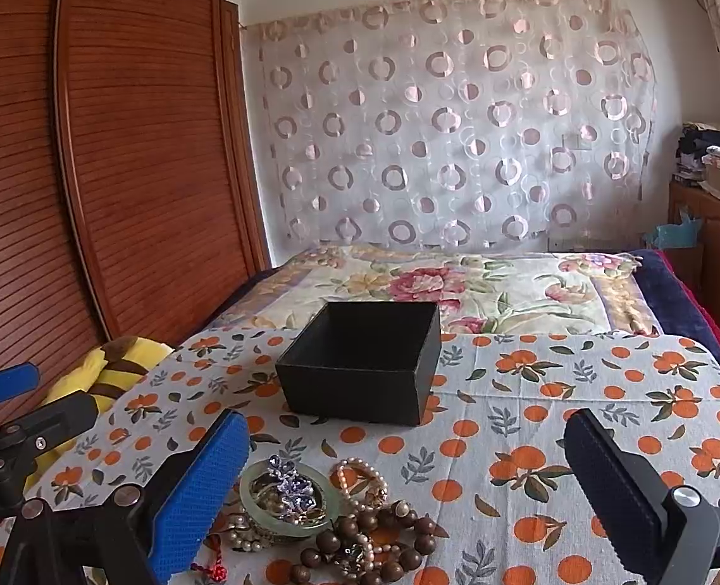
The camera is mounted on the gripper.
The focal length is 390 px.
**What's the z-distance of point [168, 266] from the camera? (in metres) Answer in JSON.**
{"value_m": 1.095}

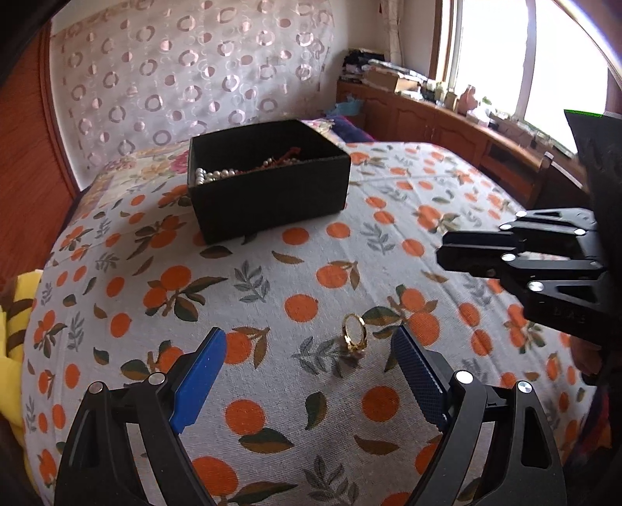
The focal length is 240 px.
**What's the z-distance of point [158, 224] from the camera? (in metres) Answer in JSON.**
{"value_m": 0.203}

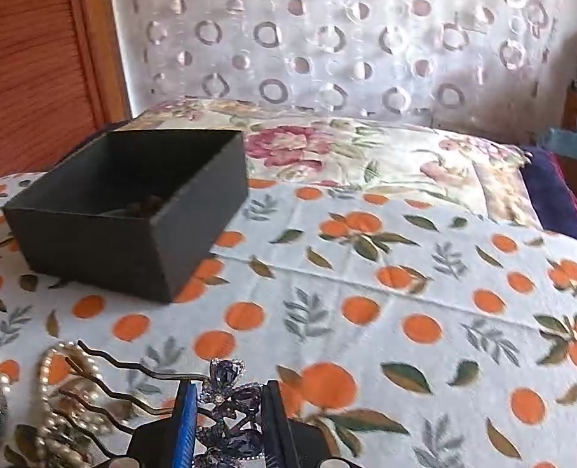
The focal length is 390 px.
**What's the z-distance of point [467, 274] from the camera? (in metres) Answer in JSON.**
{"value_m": 0.233}

